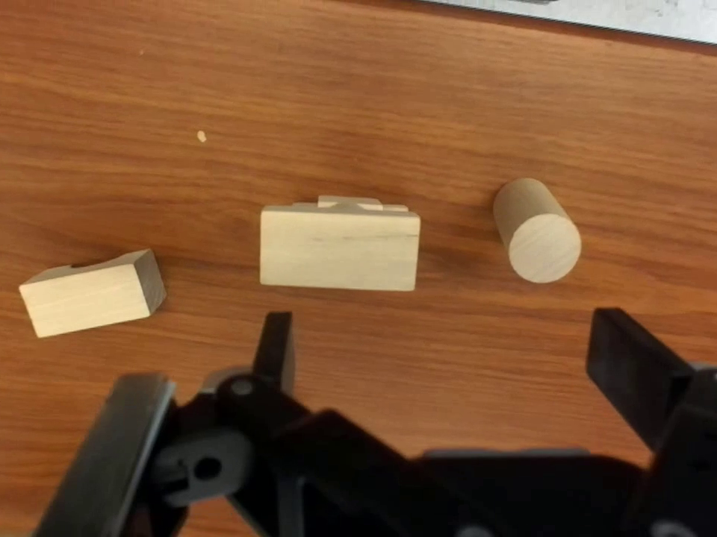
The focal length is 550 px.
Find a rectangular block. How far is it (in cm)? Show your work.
Location: (104, 293)
Endpoints: (87, 266), (99, 326)
Span in the image = √((99 - 87)² + (326 - 266)²) = 61 px
Physical span ≈ 3.2 cm
Distance from the camera = focal length · physical span / span in the image = 550 · 3.2 / 61 = 28.9 cm
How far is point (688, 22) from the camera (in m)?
0.277
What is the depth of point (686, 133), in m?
0.281
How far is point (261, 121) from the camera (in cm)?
28.2
